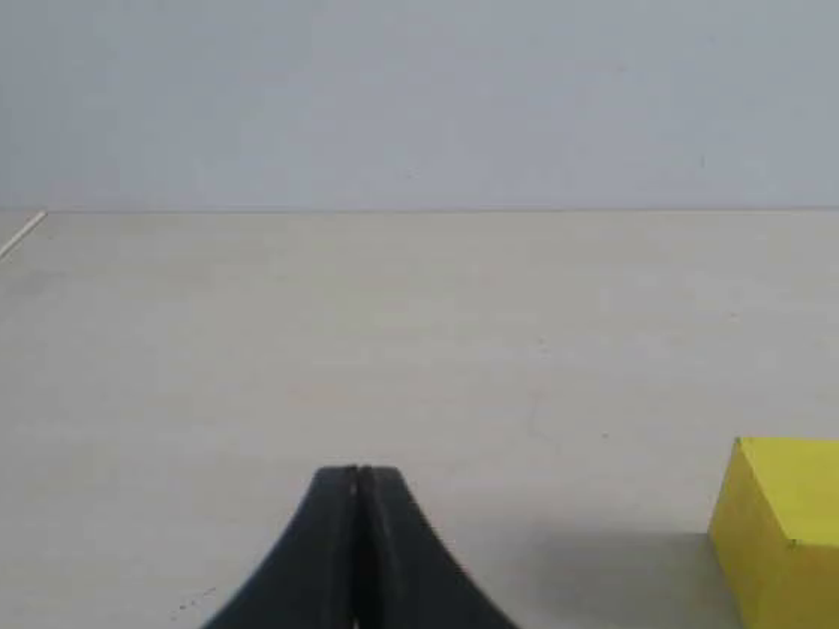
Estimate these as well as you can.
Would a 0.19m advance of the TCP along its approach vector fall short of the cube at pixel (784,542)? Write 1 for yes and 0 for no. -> 0
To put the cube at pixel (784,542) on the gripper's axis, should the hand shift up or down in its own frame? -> Go down.
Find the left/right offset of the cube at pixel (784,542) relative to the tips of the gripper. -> 154mm to the right or so.
